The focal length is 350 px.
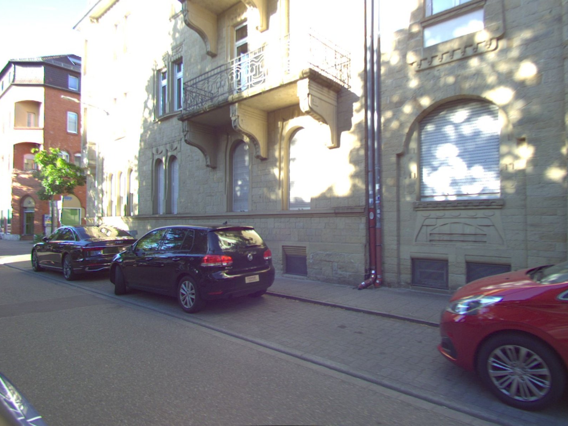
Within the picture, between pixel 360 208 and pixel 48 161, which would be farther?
pixel 48 161

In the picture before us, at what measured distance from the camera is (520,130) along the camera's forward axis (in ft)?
19.6

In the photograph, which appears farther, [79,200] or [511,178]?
[79,200]

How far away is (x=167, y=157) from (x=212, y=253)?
337 inches

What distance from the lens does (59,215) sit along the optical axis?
85.4 ft

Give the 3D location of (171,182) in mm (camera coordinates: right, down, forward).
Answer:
(-4189, -1105, 13222)

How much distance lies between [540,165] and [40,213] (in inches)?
1381

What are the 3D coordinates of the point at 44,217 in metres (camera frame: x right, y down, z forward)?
(-20.33, 0.35, 30.21)

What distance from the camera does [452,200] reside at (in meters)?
6.76

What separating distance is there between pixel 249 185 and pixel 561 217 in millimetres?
7233

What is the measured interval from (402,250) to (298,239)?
256 cm

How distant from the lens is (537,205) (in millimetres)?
5847

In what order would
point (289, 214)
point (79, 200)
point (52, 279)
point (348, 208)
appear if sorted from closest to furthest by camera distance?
point (348, 208), point (289, 214), point (52, 279), point (79, 200)

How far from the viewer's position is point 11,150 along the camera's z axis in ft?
102

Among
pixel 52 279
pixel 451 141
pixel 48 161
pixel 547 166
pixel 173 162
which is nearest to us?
pixel 547 166

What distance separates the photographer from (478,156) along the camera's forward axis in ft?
21.9

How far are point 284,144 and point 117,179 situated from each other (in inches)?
429

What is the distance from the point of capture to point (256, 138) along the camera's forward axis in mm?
9350

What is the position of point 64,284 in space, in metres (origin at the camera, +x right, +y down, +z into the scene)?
(-5.79, 1.82, 9.39)

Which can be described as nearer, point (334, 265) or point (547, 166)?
point (547, 166)

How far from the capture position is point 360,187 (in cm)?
771

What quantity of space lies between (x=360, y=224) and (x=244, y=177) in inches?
169

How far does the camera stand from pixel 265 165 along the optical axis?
9638 mm
